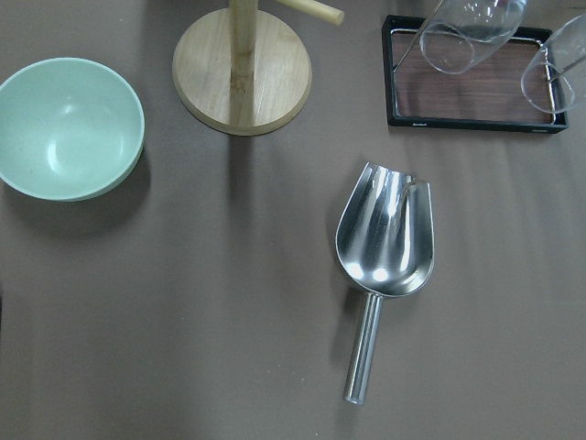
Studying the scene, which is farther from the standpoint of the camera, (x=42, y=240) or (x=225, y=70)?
(x=225, y=70)

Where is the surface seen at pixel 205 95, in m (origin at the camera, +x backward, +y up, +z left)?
(-0.442, 0.128, 0.092)

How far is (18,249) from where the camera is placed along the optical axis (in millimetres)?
393

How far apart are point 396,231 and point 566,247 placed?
0.204 meters

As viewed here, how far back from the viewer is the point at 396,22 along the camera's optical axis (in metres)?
0.494

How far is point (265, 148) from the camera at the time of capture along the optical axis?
0.448 m

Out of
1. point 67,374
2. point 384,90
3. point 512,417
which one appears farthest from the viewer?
point 384,90

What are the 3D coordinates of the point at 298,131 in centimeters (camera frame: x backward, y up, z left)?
(-45.7, 9.4, -0.5)

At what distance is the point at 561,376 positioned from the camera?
431mm

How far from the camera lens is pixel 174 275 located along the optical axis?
406 millimetres

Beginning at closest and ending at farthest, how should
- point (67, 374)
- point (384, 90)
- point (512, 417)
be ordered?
point (67, 374)
point (512, 417)
point (384, 90)

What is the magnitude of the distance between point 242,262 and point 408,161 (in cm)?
21.2

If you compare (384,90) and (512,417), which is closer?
(512,417)

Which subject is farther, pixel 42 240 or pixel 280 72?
pixel 280 72

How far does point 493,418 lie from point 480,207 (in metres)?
0.213

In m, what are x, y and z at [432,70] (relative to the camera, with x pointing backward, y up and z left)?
(-0.493, 0.173, -0.161)

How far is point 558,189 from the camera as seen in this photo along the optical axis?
1.580ft

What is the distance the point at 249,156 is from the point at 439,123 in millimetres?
214

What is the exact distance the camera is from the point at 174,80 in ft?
1.468

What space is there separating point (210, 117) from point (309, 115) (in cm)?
10.6

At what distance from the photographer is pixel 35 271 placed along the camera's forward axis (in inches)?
15.36

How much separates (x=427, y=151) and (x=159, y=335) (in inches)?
13.27

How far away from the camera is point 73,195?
0.356 m
